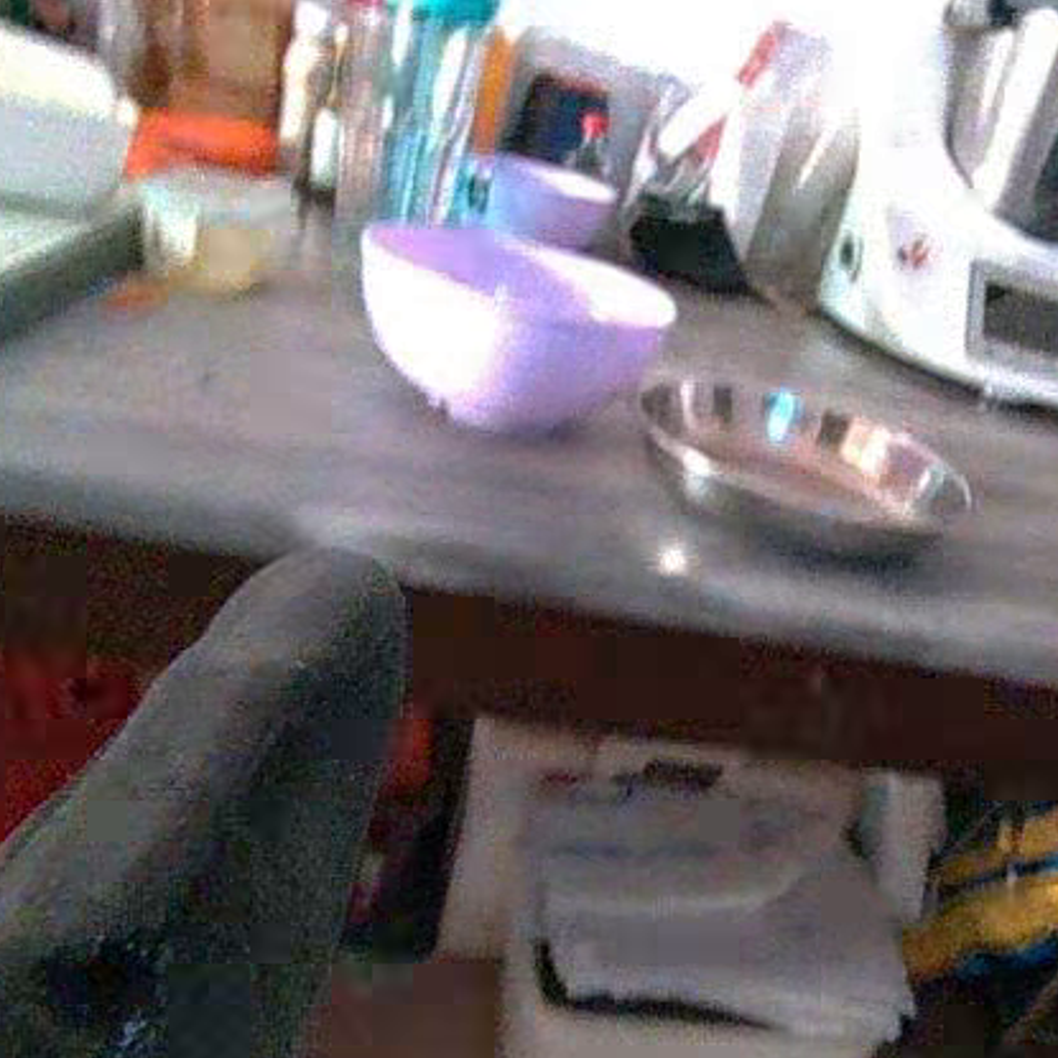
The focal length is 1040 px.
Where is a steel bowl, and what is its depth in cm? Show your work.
Location: (819, 478)
Edges: (644, 416), (952, 522)
Apparent size = √((952 − 644)² + (522 − 416)²) = 326 px
Real size ≈ 14.5 cm
Distance = focal length × real size ÷ apparent size = 1040 × 14.5 ÷ 326 = 46.3 cm
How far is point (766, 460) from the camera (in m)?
0.490
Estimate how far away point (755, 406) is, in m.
0.504
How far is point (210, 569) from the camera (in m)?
0.350
